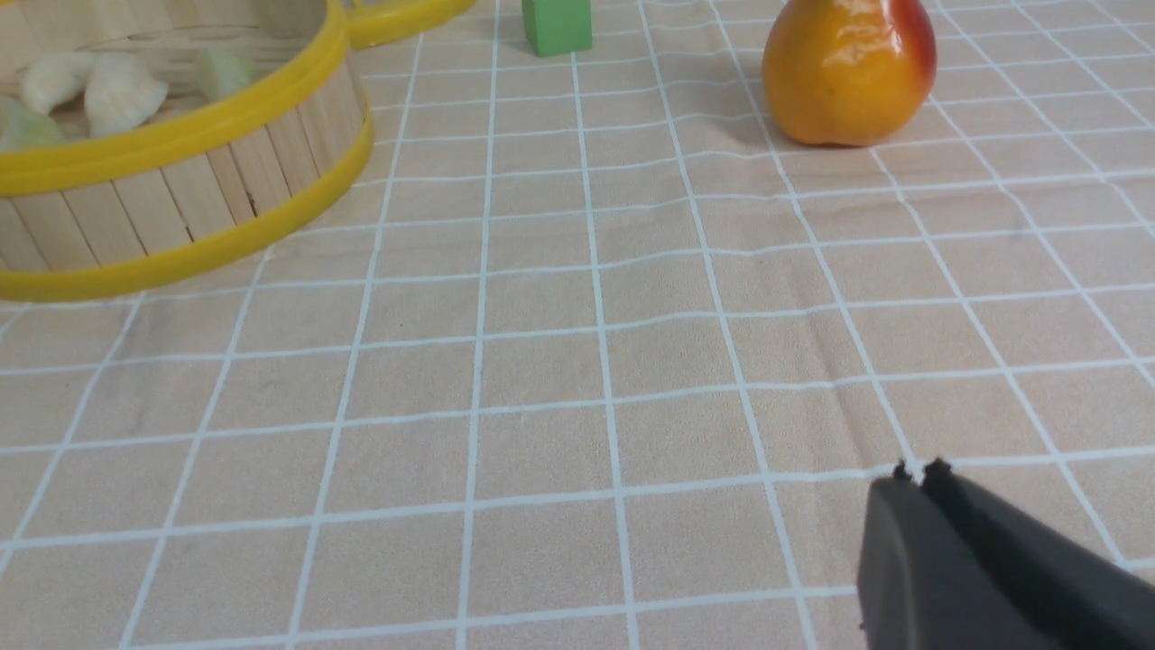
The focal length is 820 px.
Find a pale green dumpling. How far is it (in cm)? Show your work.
Position in the image: (222, 69)
Edges: (196, 80), (251, 60)
Apparent span = sqrt((251 - 196)^2 + (80 - 60)^2) = 59 px
Physical span: about 2.9 cm
Depth = focal length * physical span / apparent span = 820 * 2.9 / 59 = 40.3 cm
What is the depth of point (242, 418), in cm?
30.0
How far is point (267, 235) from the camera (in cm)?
37.1
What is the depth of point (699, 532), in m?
0.254
